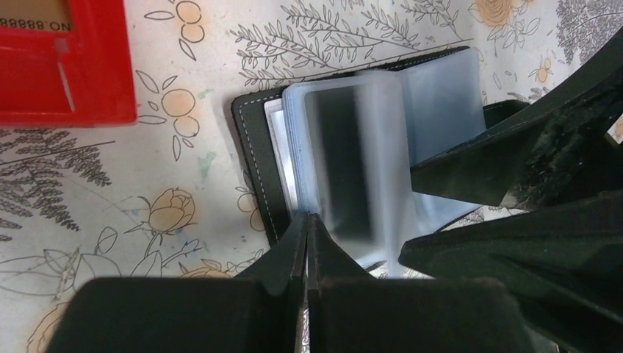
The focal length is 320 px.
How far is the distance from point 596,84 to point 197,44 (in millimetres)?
163

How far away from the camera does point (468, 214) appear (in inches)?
8.18

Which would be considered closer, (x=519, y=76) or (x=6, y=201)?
(x=6, y=201)

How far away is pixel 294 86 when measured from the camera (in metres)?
0.139

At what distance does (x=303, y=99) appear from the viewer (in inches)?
5.48

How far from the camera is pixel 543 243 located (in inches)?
4.17

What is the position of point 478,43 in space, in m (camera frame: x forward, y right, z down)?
(0.205, 0.108, -0.089)

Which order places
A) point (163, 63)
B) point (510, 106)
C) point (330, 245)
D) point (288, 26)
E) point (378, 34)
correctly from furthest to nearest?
point (510, 106) > point (378, 34) > point (288, 26) > point (163, 63) > point (330, 245)

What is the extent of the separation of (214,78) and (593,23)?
12.79 inches

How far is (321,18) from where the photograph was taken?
0.502 feet

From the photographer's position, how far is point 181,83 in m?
0.127

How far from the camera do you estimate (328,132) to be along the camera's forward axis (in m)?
0.146

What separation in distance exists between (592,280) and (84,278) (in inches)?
7.25

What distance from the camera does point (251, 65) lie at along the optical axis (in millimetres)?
139

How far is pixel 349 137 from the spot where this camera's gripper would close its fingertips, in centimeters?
4.3

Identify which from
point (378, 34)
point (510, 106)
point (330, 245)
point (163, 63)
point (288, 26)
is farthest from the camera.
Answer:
point (510, 106)

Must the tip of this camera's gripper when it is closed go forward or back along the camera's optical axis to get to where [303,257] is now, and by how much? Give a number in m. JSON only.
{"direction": "back", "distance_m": 0.055}

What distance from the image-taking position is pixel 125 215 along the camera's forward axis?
0.122m

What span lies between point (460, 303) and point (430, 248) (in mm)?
100

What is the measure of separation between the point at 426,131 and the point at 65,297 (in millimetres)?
181

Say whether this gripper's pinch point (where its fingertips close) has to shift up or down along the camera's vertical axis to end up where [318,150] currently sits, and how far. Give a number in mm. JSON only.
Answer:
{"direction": "up", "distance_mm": 32}

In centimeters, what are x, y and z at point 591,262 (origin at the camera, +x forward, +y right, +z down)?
(10.6, 9.5, 2.8)

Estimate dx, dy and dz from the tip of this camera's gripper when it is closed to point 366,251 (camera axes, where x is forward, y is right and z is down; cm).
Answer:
(1.5, 3.0, 1.9)

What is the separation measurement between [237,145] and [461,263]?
0.105 meters

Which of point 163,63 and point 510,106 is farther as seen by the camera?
point 510,106

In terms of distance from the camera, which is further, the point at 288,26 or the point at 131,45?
the point at 288,26

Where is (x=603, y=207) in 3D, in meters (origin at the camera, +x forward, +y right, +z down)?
(0.096, 0.090, 0.008)
